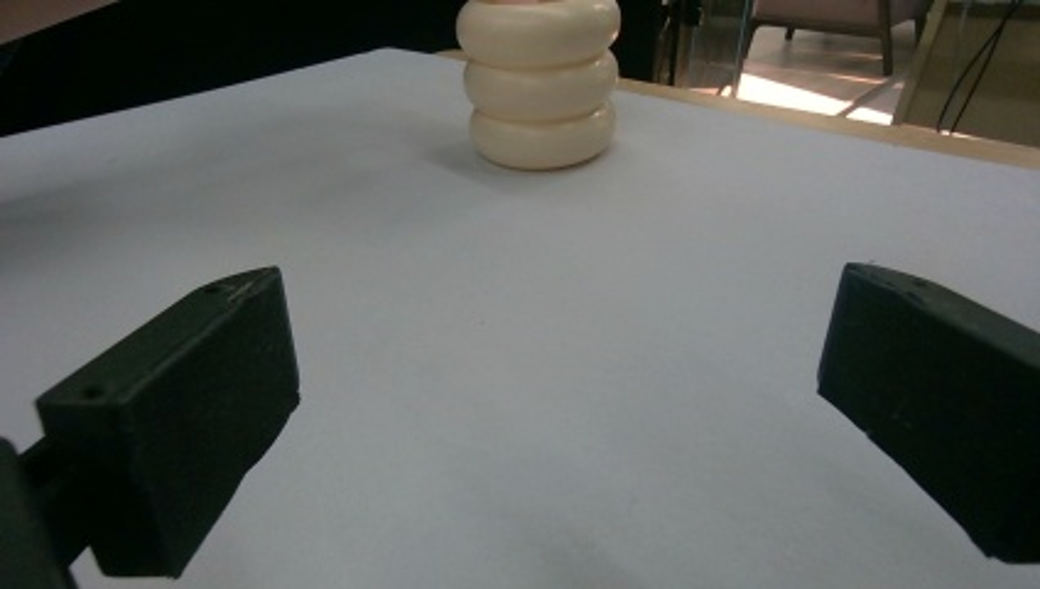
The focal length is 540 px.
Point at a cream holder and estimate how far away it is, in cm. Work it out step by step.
Pixel: (540, 79)
Endpoints: (464, 84), (614, 84)
Apparent span = 614 - 464 = 150 px
Physical span ≈ 9.5 cm
Distance = focal length × physical span / apparent span = 540 × 9.5 / 150 = 34.2 cm
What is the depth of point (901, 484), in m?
0.156
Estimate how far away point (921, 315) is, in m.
0.064
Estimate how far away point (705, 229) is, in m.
0.283
